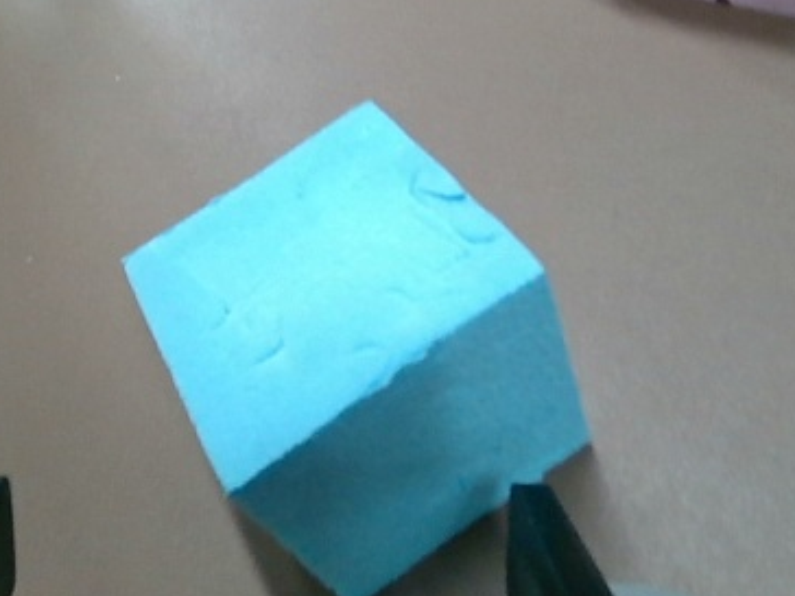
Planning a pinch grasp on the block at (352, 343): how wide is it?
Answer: 6.2 cm
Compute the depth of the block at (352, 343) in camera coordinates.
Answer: 13.9 cm
